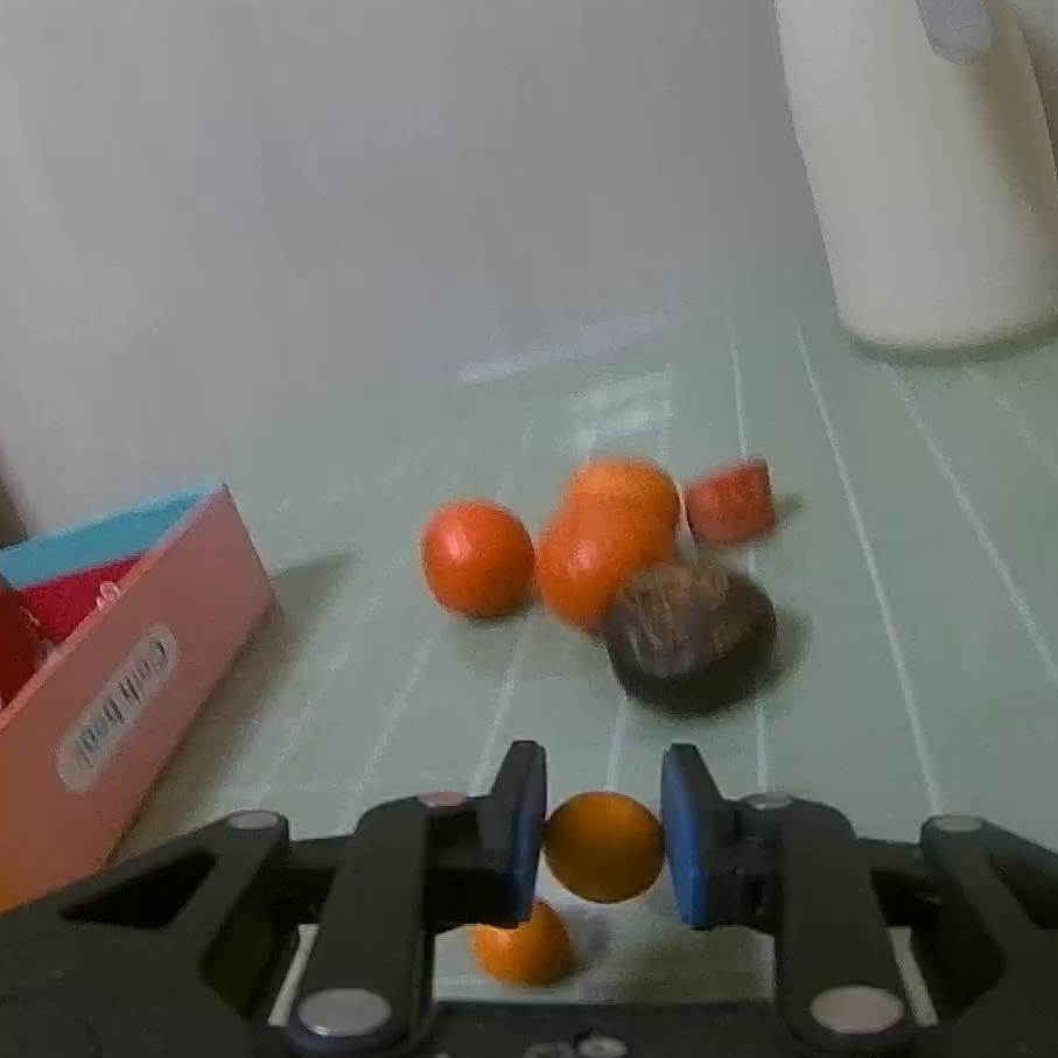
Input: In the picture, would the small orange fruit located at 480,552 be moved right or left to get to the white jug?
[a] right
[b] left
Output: [a] right
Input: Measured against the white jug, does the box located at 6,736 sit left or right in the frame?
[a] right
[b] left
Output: [b] left
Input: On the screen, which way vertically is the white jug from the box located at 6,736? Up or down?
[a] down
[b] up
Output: [b] up
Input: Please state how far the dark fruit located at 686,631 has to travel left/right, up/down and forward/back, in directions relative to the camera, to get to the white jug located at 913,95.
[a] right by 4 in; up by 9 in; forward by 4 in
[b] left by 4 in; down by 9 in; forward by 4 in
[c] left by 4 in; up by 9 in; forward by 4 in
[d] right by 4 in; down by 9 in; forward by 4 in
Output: [a] right by 4 in; up by 9 in; forward by 4 in
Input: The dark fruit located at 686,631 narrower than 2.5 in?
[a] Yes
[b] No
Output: [a] Yes
